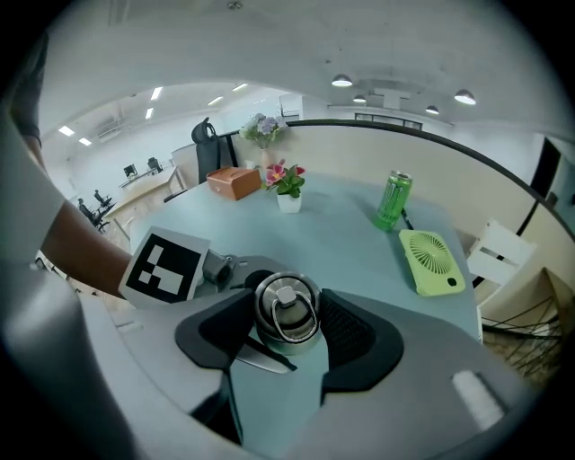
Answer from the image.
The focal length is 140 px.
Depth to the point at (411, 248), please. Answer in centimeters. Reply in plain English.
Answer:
It's about 23.1 cm away.
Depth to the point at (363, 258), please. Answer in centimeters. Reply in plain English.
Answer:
It's about 27.0 cm away.
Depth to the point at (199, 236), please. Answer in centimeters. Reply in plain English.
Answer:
It's about 35.3 cm away.
